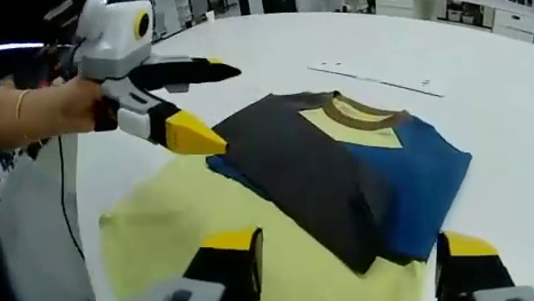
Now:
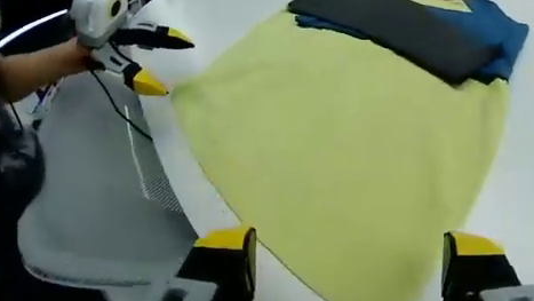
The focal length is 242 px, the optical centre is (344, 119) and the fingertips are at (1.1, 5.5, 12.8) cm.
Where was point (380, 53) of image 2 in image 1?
[282, 221]
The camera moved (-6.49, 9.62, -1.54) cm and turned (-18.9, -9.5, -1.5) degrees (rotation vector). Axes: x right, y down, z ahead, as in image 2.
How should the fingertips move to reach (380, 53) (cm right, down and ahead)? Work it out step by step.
In image 1: (282, 221)
Lens distortion: too large to triangulate
Depth ≈ 25.4 cm
Right of the camera ≈ 3.9 cm
Down from the camera ≈ -7.2 cm
From the fingertips = (right, down, depth) - fingertips = (3.9, -7.2, 25.4) - (1.1, 5.5, 12.8) = (2.8, -12.7, 12.6) cm
If I closed now, would that point be between the fingertips? no
